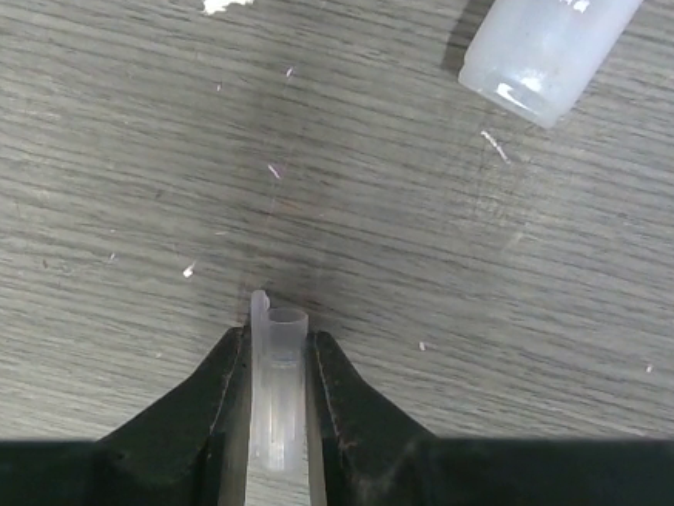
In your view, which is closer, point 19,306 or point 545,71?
point 545,71

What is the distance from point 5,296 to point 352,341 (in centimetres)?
9.0

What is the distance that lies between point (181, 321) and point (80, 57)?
0.216 ft

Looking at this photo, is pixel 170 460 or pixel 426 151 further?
pixel 426 151

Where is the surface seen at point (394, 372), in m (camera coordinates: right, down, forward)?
(0.014, 0.031, 0.156)

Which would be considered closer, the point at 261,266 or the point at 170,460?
the point at 170,460

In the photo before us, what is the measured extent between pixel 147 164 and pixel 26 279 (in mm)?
46

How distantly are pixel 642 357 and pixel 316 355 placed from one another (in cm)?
8.5

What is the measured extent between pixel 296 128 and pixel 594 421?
10.8 centimetres

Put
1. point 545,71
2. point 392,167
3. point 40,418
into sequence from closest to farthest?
point 545,71 < point 392,167 < point 40,418

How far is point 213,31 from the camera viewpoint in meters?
0.13

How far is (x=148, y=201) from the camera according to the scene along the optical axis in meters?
0.14

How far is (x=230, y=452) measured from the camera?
0.10 m

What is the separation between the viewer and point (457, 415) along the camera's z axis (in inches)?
6.35

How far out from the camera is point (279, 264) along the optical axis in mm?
145

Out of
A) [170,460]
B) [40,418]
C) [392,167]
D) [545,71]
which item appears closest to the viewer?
[170,460]

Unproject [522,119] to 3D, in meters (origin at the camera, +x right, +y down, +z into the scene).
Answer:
(0.039, -0.028, 0.133)

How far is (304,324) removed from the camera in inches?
5.83

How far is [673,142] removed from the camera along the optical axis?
0.441ft

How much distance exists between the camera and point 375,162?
5.35 inches

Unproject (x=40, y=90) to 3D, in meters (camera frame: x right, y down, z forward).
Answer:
(-0.066, -0.036, 0.130)

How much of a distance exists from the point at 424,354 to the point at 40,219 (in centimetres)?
10.0

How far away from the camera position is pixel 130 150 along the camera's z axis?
0.14m
